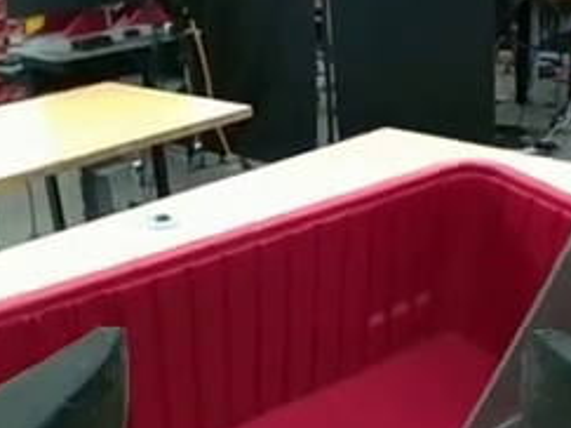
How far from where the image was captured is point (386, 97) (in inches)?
143.78

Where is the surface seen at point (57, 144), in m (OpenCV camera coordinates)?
(-0.552, -0.167, 1.823)

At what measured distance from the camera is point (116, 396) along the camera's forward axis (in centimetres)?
9.8

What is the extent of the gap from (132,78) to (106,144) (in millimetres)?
1282

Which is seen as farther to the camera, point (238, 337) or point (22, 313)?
point (238, 337)

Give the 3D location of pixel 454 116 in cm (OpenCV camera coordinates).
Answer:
(76.1, -44.0, 348.8)

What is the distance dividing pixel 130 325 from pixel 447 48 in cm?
305.1

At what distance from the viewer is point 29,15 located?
2.738 meters

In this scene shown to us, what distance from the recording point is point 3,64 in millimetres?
2878

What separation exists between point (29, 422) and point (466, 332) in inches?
31.04

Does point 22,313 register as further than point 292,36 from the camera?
No

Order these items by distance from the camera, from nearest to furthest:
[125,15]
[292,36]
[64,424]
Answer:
1. [64,424]
2. [125,15]
3. [292,36]

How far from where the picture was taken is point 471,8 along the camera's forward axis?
3.307 meters

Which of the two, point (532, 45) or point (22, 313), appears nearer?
point (22, 313)

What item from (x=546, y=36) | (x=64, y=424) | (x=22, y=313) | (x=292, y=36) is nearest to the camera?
(x=64, y=424)

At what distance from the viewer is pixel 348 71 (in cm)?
371.6

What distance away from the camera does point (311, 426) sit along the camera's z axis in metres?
0.710

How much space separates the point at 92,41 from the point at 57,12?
0.524ft

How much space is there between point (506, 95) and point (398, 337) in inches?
172.38

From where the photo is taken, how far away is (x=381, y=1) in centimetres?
351.2

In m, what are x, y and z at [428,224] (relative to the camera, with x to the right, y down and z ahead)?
(0.142, 0.011, 0.767)

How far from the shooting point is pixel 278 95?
13.286 ft

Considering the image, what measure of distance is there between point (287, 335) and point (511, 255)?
0.779 ft
